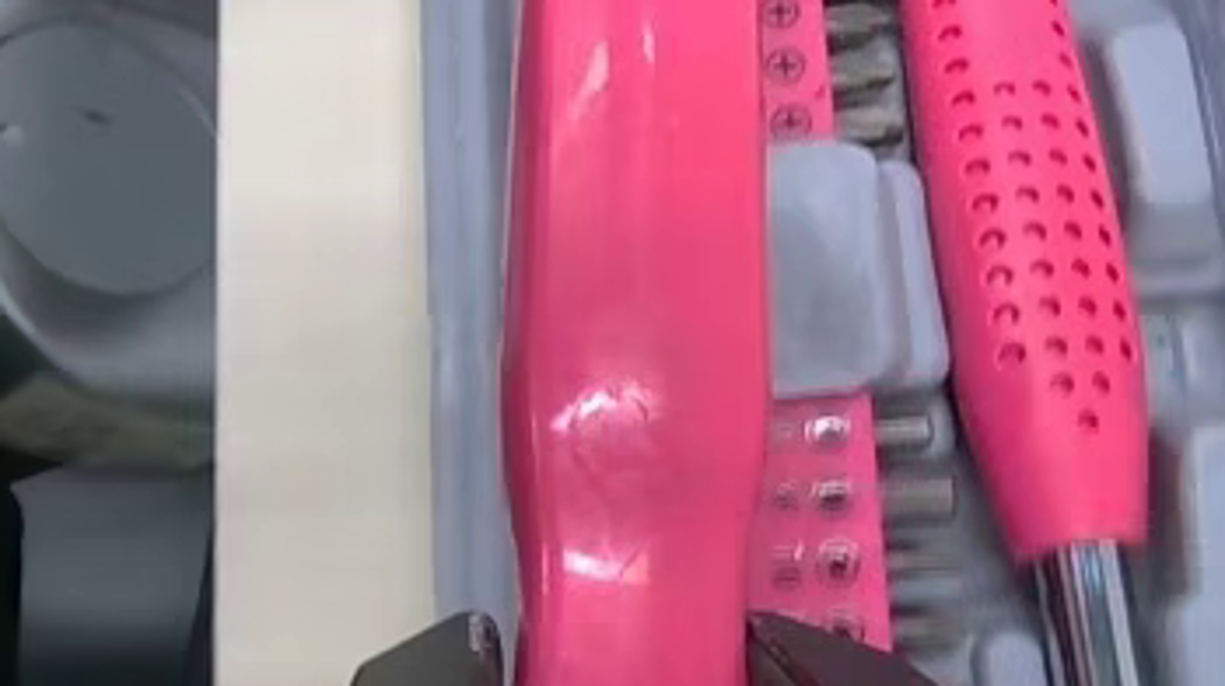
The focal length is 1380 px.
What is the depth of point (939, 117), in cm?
16.3
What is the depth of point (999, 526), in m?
0.155
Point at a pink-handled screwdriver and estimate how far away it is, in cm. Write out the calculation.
Location: (1037, 278)
Opposite edges: (962, 408), (1141, 377)
Size in pixels = √((1141 − 962)² + (408 − 377)²) = 182 px
Real size ≈ 2.0 cm
Distance = focal length × real size ÷ size in pixels = 1380 × 2.0 ÷ 182 = 15.2 cm
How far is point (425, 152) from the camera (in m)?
0.173
